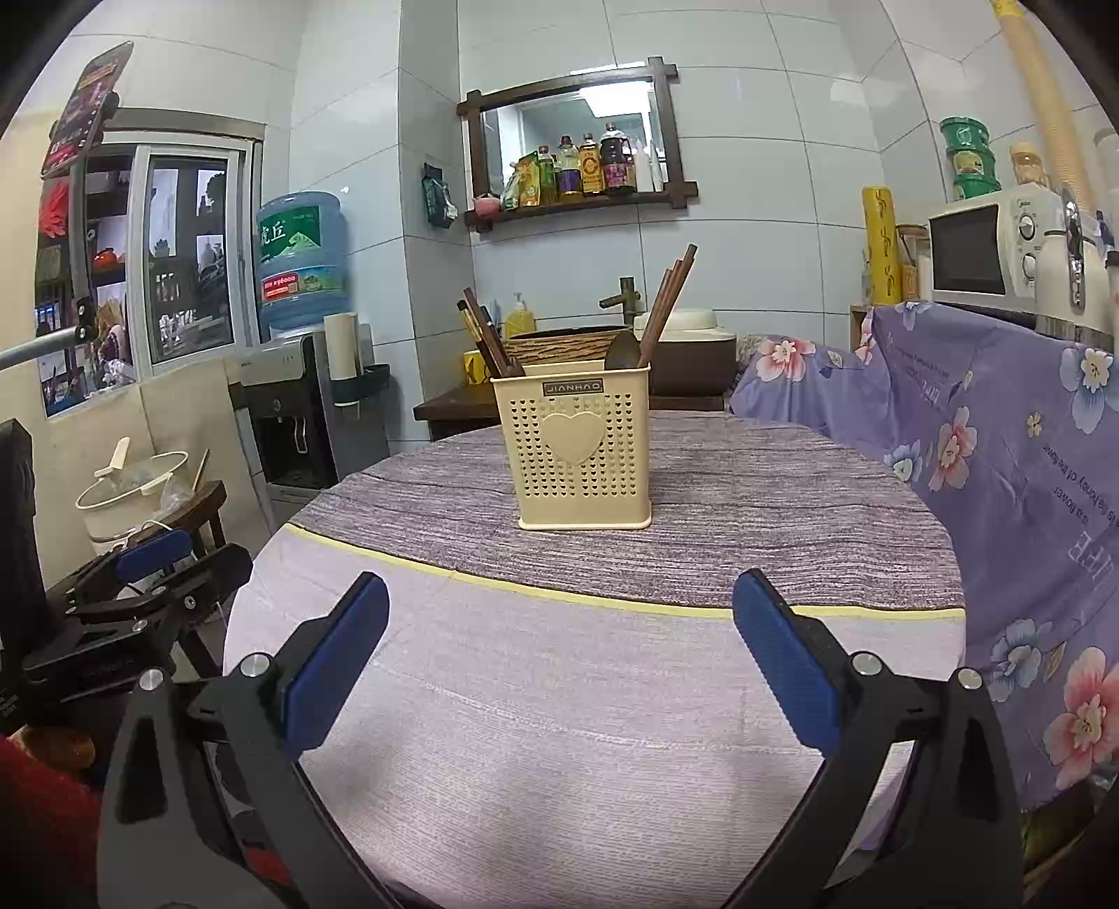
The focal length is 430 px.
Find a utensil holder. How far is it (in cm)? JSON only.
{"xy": [575, 451], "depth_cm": 38.8}
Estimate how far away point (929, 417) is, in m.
0.654
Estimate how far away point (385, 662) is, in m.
0.258
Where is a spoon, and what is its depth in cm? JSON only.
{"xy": [622, 352], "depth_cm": 39.9}
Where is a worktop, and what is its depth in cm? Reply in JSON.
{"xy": [629, 699], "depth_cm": 21.6}
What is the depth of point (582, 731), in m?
0.198
